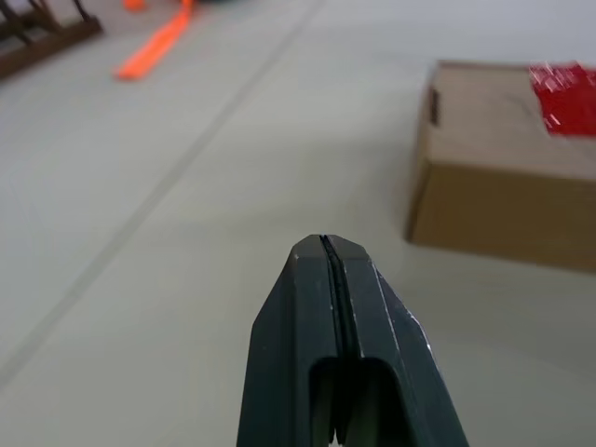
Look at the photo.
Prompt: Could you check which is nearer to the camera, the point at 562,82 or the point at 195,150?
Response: point at 562,82

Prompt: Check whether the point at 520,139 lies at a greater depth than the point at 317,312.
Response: yes

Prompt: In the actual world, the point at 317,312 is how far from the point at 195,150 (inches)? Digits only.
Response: 10

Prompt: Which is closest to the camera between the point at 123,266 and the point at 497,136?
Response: point at 497,136

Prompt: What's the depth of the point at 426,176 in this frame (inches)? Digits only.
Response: 7

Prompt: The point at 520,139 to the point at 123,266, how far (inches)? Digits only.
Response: 9

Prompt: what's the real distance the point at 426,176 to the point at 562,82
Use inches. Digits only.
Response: 4

